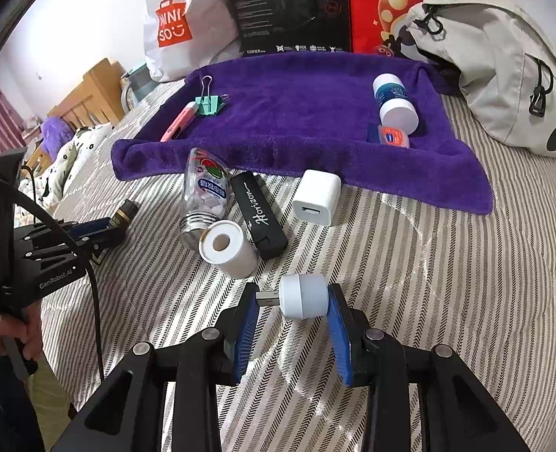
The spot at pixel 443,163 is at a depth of 12.6 centimeters.
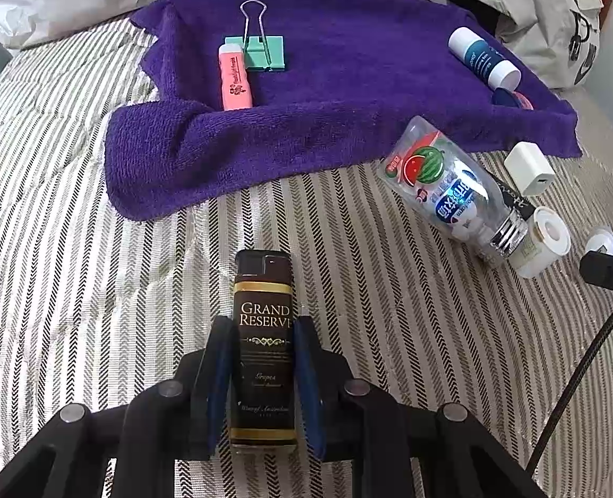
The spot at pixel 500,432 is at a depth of 11.4 centimeters.
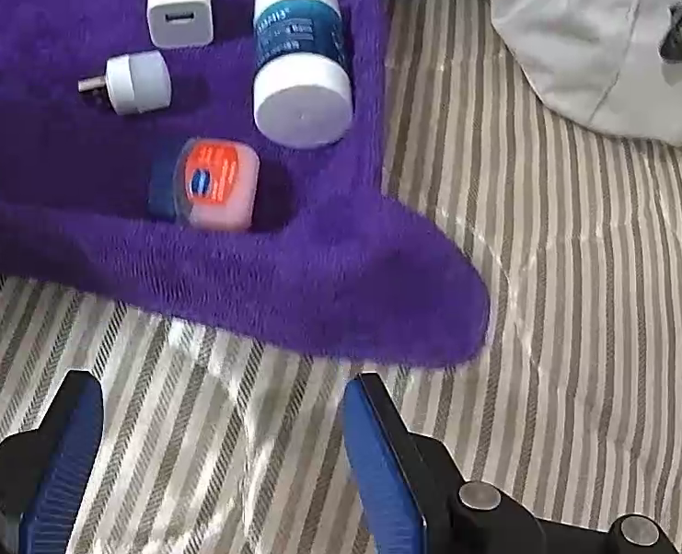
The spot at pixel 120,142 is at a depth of 20.1 centimeters.
